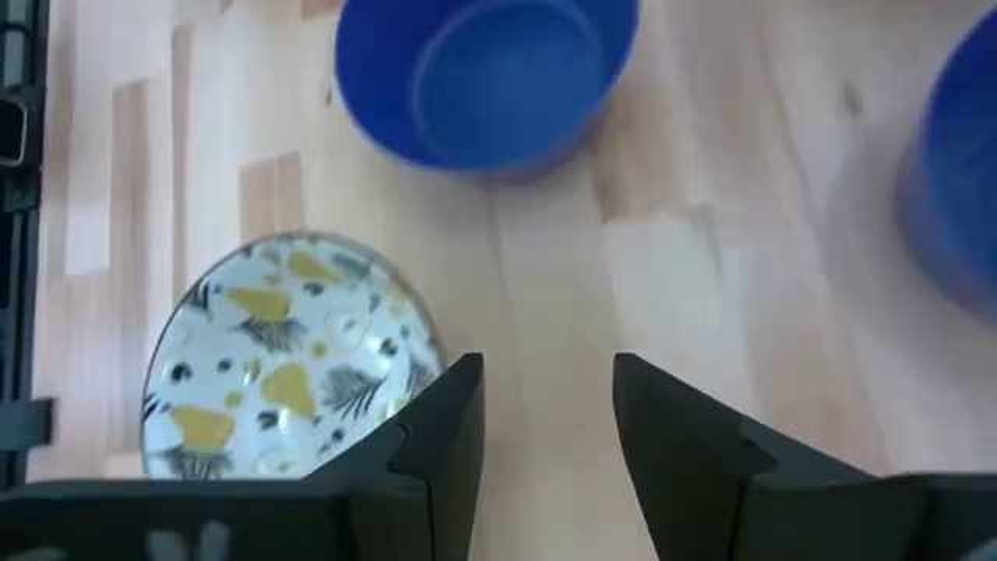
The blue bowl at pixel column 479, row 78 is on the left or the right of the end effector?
left
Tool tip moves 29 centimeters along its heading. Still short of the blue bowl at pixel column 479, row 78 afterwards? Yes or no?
no
